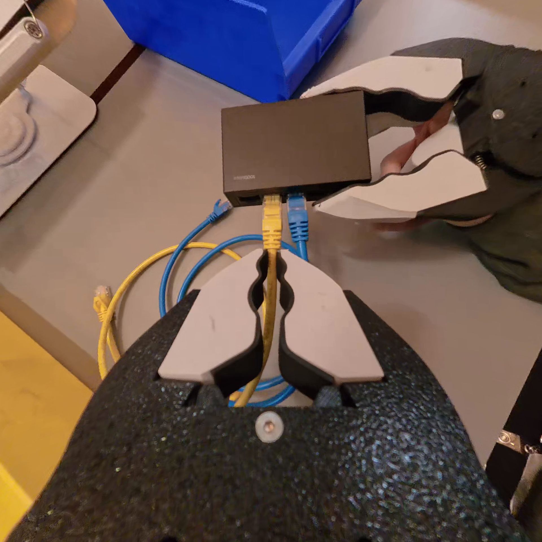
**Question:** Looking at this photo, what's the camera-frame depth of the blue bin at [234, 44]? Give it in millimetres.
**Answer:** Approximately 229 millimetres.

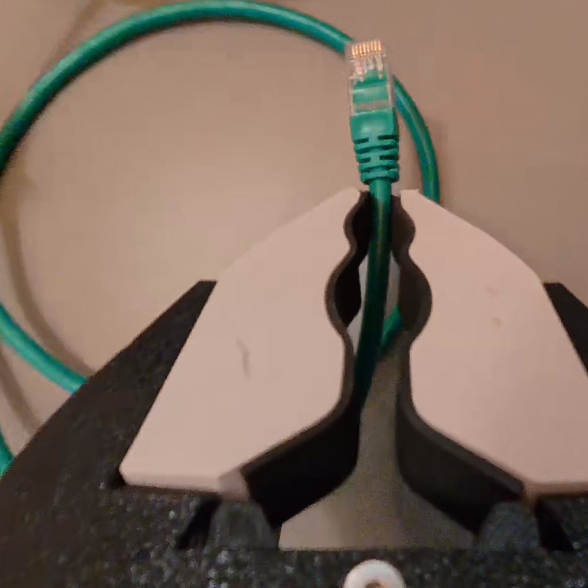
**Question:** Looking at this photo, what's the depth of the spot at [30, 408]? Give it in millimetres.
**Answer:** Approximately 203 millimetres.

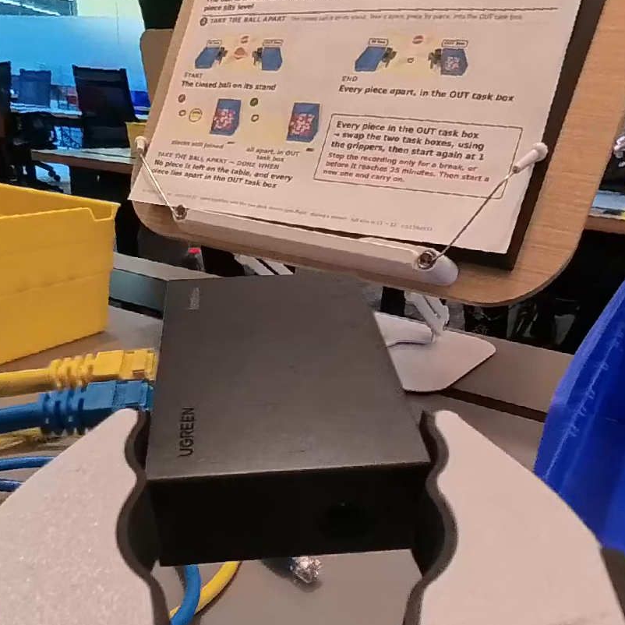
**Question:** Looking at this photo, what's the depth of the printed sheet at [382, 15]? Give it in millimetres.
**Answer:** Approximately 480 millimetres.

